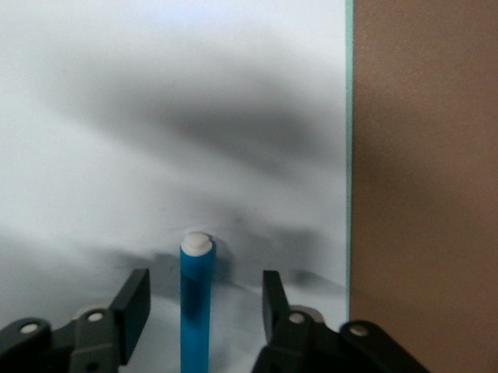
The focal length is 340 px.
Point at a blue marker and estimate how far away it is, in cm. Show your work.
Location: (196, 295)
Endpoints: (180, 302), (210, 302)
Apparent size = 210 - 180 = 30 px
True size ≈ 1.5 cm
Distance from the camera = focal length × true size / apparent size = 340 × 1.5 / 30 = 17.0 cm
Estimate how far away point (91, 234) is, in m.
0.175
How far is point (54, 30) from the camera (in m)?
0.149
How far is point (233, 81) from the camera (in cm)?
15.1
